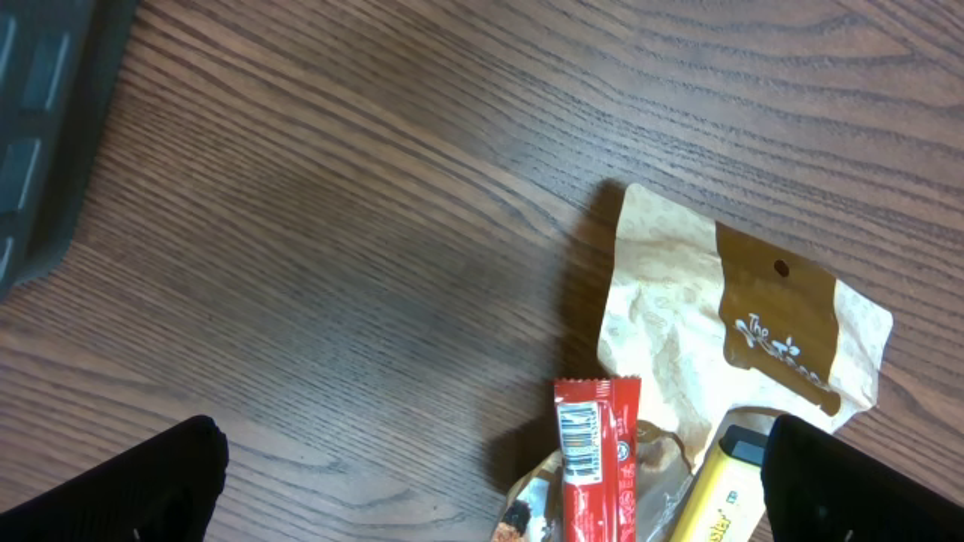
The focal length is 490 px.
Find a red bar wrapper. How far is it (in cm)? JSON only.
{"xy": [597, 404], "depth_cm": 18.9}
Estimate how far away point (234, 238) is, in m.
0.214
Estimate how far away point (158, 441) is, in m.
0.080
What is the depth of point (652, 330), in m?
0.191
